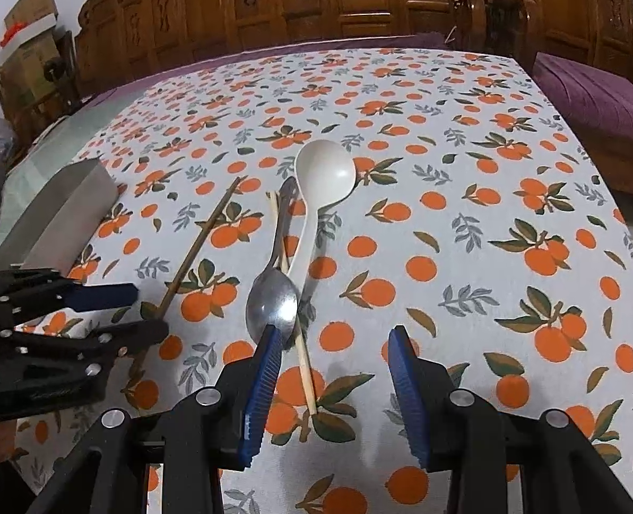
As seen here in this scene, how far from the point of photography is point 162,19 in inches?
45.30

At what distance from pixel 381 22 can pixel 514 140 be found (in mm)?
1016

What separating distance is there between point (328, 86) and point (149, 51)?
4.732ft

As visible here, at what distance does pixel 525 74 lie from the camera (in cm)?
42.1

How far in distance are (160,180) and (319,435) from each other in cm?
32.5

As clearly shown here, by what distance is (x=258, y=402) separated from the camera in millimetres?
82

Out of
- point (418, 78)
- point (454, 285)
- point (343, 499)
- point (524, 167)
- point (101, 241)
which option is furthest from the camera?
point (418, 78)

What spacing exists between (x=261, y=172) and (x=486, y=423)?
11.67 inches

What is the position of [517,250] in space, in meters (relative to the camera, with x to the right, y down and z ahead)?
(0.145, -0.005, 0.206)

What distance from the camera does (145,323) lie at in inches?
6.99

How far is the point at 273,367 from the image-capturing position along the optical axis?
0.346 feet

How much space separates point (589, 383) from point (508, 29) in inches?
33.91

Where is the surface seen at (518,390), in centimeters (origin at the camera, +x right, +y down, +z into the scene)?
(11.2, 7.6, 14.6)

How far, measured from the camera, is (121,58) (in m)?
1.317

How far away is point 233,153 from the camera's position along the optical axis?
0.352m

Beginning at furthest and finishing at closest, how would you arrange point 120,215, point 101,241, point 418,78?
point 418,78, point 120,215, point 101,241

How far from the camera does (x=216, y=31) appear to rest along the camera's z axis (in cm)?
114.9

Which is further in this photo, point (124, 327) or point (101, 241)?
point (101, 241)

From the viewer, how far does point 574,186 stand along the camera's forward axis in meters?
0.235

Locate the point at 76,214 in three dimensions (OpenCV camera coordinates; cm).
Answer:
(-26.3, -4.5, 28.4)

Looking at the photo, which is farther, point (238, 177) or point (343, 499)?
point (238, 177)

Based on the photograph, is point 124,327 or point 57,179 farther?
point 57,179

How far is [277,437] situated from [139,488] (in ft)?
0.374
